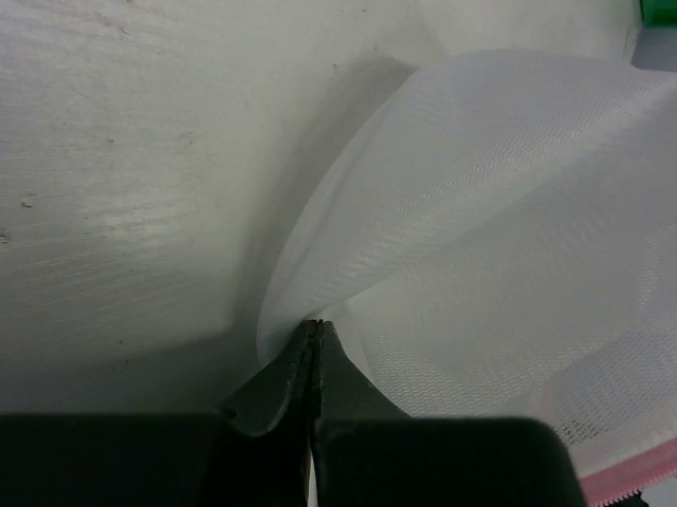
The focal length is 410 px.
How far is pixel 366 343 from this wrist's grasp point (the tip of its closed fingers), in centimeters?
1.8

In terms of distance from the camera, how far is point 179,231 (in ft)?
0.325

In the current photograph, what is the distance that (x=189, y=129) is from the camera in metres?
0.094

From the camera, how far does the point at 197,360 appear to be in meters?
0.115

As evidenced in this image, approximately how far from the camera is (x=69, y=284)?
0.083 metres

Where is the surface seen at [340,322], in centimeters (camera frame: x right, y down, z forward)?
(-0.2, 2.3, 14.7)

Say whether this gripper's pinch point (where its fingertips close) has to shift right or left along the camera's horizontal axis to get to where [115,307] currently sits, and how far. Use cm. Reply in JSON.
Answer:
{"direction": "left", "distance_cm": 4.4}

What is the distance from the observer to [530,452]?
32 millimetres

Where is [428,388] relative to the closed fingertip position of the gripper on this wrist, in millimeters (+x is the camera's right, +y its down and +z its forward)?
(38, 23, 1)

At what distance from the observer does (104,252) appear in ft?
0.284

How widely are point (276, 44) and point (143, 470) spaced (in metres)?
0.103

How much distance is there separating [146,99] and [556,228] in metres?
0.140

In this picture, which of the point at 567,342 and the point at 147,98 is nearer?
the point at 147,98

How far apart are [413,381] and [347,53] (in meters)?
0.113

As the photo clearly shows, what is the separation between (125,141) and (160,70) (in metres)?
0.017

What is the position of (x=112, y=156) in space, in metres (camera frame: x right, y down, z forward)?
(-0.047, -0.020, 0.082)

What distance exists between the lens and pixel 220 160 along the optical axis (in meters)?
0.102

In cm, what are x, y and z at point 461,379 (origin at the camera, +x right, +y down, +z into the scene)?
(4.2, 4.5, 14.9)

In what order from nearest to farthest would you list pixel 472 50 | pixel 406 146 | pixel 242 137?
pixel 242 137 → pixel 406 146 → pixel 472 50

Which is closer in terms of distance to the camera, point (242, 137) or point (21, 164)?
point (21, 164)

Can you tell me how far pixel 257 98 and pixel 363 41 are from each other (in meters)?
0.047

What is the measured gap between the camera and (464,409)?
0.474 ft

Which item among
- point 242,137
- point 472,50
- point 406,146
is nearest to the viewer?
point 242,137

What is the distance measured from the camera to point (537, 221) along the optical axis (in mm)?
152

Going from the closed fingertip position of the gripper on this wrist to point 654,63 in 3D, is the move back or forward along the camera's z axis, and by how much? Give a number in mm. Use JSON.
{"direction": "forward", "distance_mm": 436}

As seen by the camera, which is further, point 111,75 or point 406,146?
point 406,146

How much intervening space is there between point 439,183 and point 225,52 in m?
0.075
